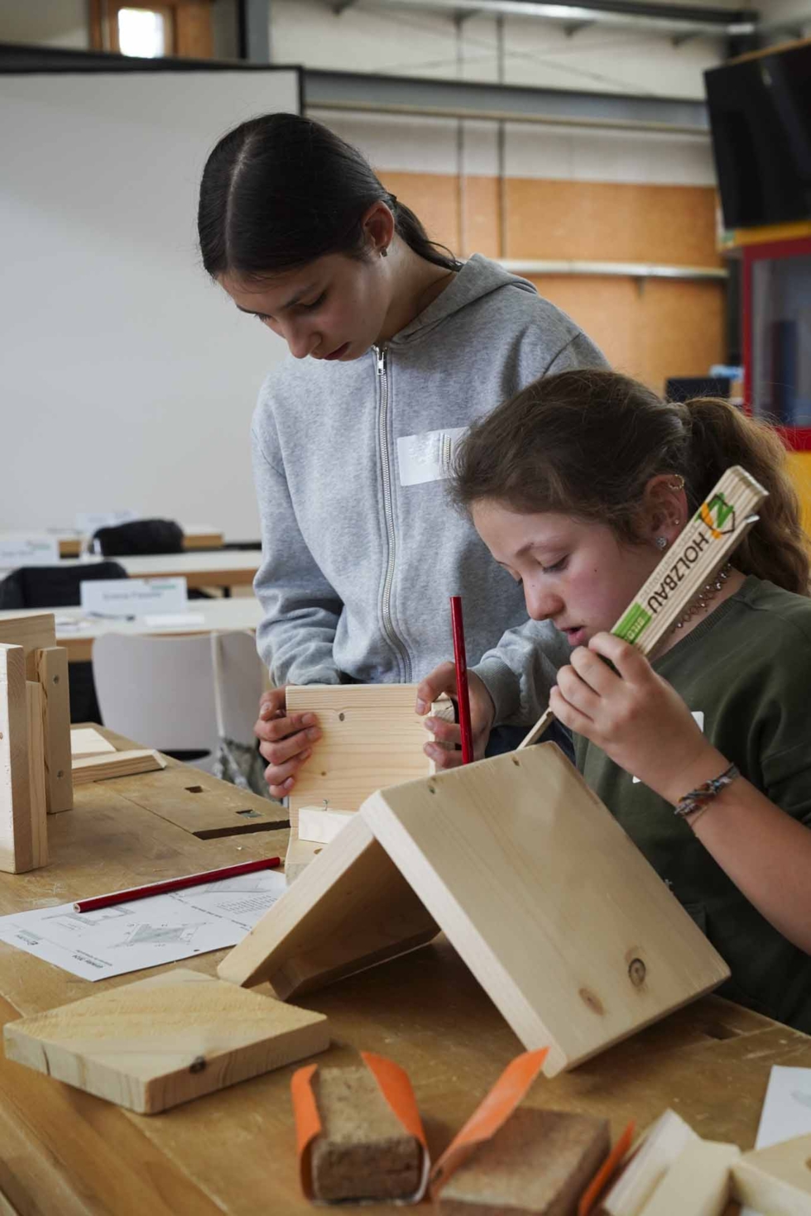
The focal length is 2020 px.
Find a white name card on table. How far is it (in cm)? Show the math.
Position in the image: (132, 596)
Edge pixels: (82, 598), (186, 595)
Apparent size = √((186 − 82)² + (598 − 595)²) = 104 px
True size ≈ 19.3 cm
Depth = focal length × true size ÷ apparent size = 2020 × 19.3 ÷ 104 = 374.9 cm
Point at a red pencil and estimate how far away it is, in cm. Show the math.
Position in the image: (173, 884)
Edge pixels: (73, 908), (280, 860)
Apparent size = √((280 − 73)² + (908 − 860)²) = 212 px
True size ≈ 15.6 cm
Depth = focal length × true size ÷ apparent size = 2020 × 15.6 ÷ 212 = 148.6 cm
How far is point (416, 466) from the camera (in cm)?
180.1
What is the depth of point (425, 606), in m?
1.79
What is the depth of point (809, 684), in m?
1.37
